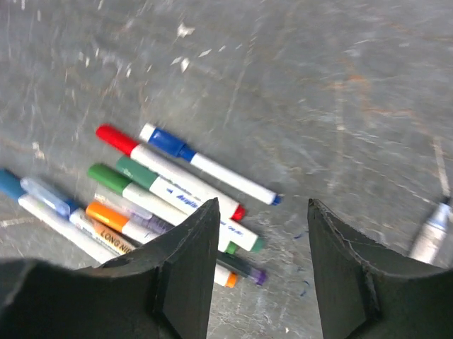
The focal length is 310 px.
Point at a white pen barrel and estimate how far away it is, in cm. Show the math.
Position in the image: (201, 162)
Edge pixels: (193, 158), (274, 200)
Size in the image = √((274 − 193)² + (200 − 158)²) = 91 px
Real size ≈ 6.8 cm
Distance = focal length × real size / size in the image = 310 × 6.8 / 91 = 23.2 cm
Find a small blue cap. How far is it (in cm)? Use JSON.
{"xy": [1, 178], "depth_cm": 22.1}
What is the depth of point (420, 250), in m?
0.236
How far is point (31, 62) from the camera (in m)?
0.224
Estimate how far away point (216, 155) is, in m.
0.233
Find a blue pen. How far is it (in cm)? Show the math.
Position in the image: (157, 137)
Edge pixels: (142, 129), (278, 203)
Size in the image = √((278 − 142)² + (203 − 129)²) = 155 px
Real size ≈ 11.3 cm
Distance = focal length × real size / size in the image = 310 × 11.3 / 155 = 22.6 cm
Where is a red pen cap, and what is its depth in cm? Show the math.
Position in the image: (107, 132)
Edge pixels: (98, 127), (132, 148)
Size in the image = √((132 − 98)² + (148 − 127)²) = 40 px
Real size ≈ 3.0 cm
Distance = focal length × real size / size in the image = 310 × 3.0 / 40 = 23.2 cm
